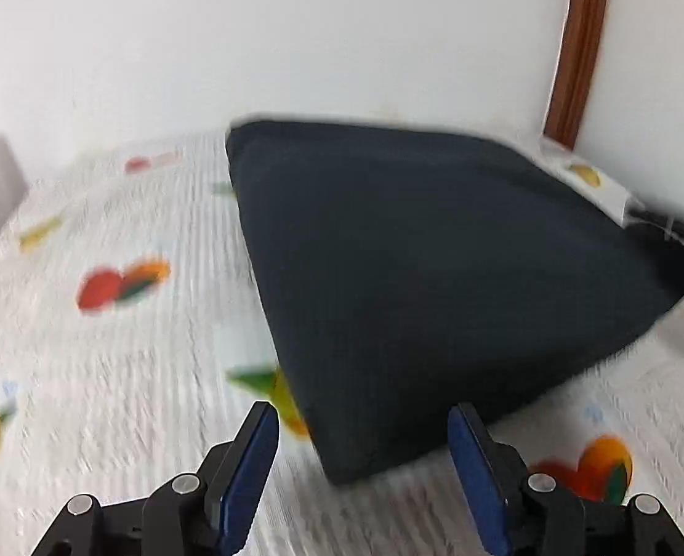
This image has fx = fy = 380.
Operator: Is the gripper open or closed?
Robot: The gripper is open.
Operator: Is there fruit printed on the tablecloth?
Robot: Yes, there is.
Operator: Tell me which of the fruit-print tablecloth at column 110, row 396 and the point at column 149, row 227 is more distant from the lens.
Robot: point at column 149, row 227
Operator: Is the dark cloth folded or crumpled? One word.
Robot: Folded
